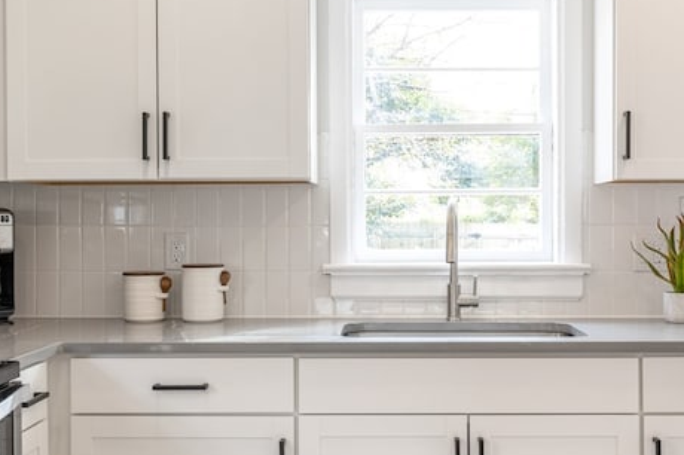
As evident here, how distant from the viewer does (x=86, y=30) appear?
2413 millimetres

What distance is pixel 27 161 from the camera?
95.9 inches

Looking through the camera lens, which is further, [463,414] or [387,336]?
[387,336]

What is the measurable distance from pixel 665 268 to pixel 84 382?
6.49 ft

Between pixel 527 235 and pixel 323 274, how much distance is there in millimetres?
771

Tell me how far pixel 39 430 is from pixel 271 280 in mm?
930

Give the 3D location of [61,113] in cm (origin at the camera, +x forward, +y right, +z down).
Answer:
(243, -89, -36)

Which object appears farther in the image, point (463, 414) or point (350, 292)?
point (350, 292)

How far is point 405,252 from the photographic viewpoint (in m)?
2.79

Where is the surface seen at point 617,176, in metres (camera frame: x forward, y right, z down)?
(2.37, 0.88, -0.16)

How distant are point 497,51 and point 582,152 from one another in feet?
1.62

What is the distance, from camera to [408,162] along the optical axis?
2.80 meters

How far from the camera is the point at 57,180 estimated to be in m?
2.46

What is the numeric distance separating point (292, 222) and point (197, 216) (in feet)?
1.13

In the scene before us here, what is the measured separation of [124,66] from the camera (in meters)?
2.41

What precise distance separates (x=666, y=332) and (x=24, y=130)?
2.10 m

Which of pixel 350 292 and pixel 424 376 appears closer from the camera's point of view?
pixel 424 376

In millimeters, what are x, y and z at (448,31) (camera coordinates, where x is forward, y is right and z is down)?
(2783, 397, -730)

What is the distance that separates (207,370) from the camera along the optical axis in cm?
215

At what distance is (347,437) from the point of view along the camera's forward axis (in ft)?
6.96

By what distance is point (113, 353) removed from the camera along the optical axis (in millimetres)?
2157
